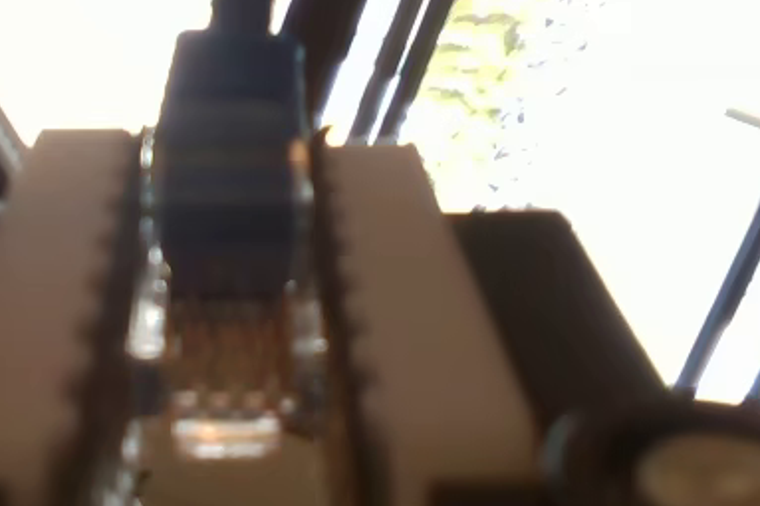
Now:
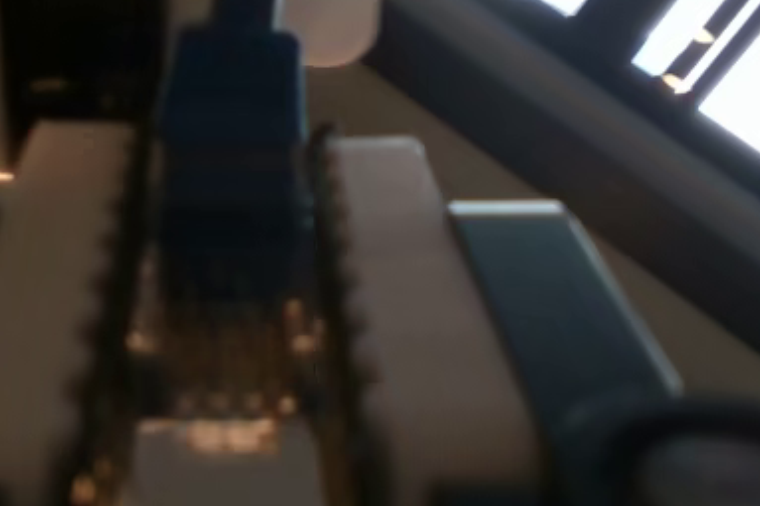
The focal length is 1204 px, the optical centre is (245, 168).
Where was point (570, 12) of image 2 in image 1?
hidden
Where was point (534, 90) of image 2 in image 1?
hidden
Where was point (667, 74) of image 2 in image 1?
hidden
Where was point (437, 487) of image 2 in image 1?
on the gripper
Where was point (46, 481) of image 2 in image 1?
on the gripper
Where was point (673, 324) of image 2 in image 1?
hidden
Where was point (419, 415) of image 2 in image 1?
on the gripper
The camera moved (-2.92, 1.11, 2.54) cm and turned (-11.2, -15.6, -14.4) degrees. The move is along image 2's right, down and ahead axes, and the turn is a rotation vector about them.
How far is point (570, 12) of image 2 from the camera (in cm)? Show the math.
Same point in image 1: hidden, so can't triangulate
Depth by eye ≈ 293.3 cm
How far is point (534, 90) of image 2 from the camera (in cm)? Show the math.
Same point in image 1: hidden, so can't triangulate
Depth by eye ≈ 305.5 cm
